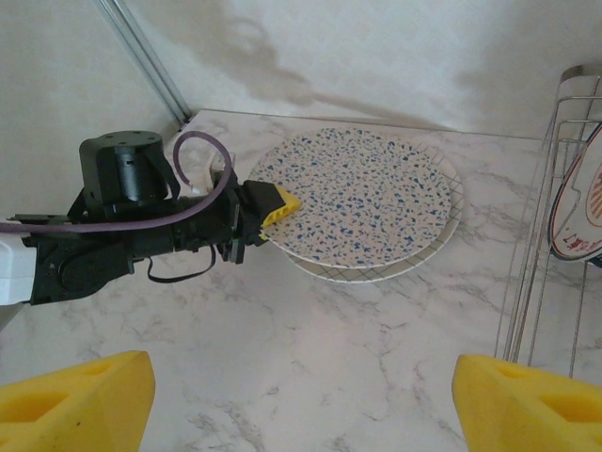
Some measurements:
Prompt: In this picture, the white grid-lined plate at pixel (376, 268) is left of the gripper or right? Answer in a sentence.
Response: For the white grid-lined plate at pixel (376, 268), it's right.

Prompt: Tell me the gap between the fingertips and the blue-speckled plate at pixel (362, 193). Tell me briefly.
Response: Close to 0.396 m.

Prompt: For the emblem plate at pixel (578, 207), what's the left/right correction for the gripper? Tell me briefly.
Response: Should be 0.273 m right.

Prompt: How much further along its pointing direction must the tool tip go to reach the level of the emblem plate at pixel (578, 207)? Tell me briefly.
Response: Still 0.274 m.

Prompt: How far does the arm still need to advance before the fingertips are even with the white grid-lined plate at pixel (376, 268)? Tell me briefly.
Response: 0.302 m forward.

